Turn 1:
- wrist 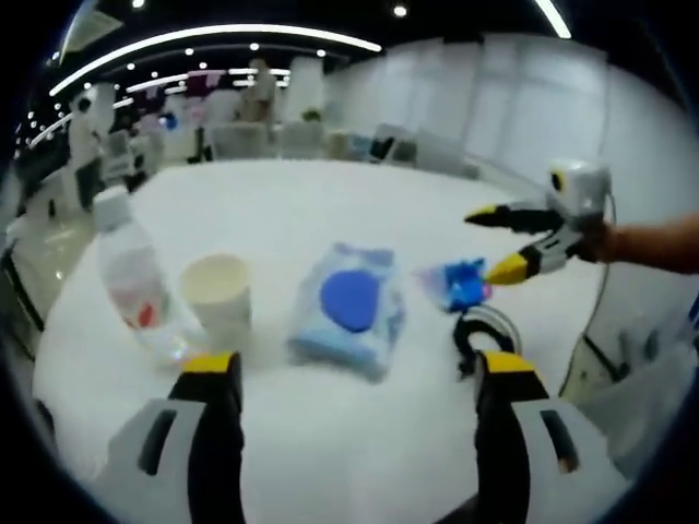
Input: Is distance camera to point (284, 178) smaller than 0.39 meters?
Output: no
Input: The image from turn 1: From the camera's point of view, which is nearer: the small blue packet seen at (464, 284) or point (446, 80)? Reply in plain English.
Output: The small blue packet seen at (464, 284).
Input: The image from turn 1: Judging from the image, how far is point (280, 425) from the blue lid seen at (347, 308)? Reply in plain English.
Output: The distance is about 0.159 meters.
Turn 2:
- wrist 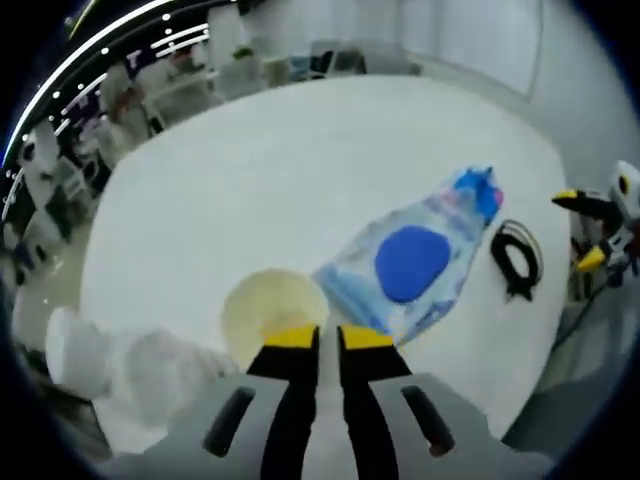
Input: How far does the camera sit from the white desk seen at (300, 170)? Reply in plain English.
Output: That's 0.349 meters.
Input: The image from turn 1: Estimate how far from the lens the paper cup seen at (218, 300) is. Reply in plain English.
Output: I'd estimate 0.164 meters.
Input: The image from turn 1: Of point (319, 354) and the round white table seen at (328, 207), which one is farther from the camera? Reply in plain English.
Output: The round white table seen at (328, 207), by depth.
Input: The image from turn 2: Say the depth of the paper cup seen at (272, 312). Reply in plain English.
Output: 0.133 meters from the camera.
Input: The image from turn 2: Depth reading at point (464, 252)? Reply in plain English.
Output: The depth is 0.235 meters.
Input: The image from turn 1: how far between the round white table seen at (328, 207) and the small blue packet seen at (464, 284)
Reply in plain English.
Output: Around 0.366 meters, point to point.
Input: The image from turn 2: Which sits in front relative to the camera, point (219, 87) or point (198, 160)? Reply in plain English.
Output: It's point (198, 160).
